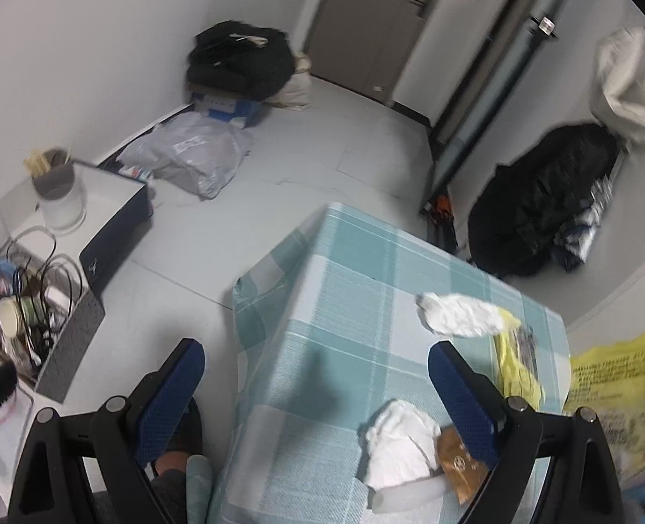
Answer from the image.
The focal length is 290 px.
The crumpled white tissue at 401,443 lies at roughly 0.17m from the camera.
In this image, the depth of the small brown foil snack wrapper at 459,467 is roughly 0.15m.
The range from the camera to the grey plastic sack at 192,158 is 0.72m.
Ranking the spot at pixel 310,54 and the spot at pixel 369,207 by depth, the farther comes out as the spot at pixel 310,54.
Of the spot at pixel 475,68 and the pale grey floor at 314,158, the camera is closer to the pale grey floor at 314,158.
